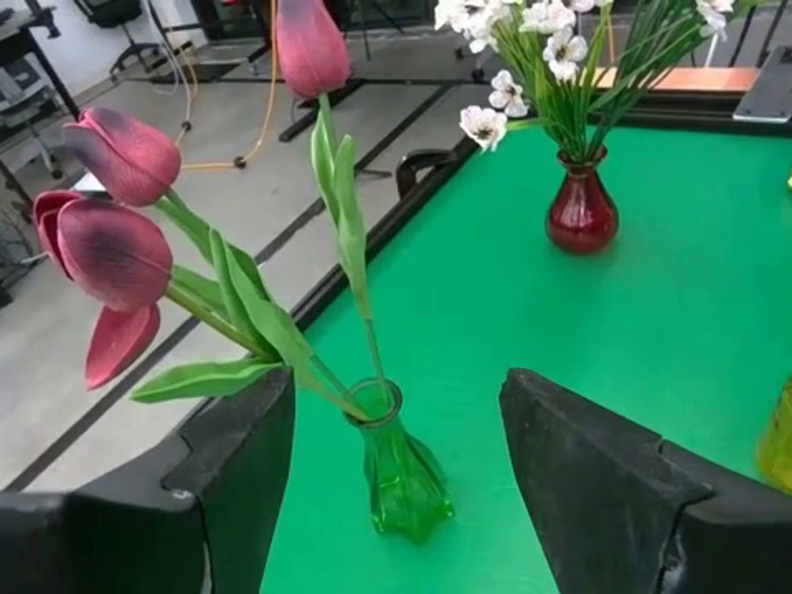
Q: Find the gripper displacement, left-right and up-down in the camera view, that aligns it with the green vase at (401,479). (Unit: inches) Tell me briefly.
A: Roughly 1.2 inches right and 6.7 inches down.
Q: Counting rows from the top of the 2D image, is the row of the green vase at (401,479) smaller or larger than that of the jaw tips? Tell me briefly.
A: The row number is larger for the green vase at (401,479).
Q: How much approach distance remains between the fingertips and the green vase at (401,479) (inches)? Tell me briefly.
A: 7.4 inches.
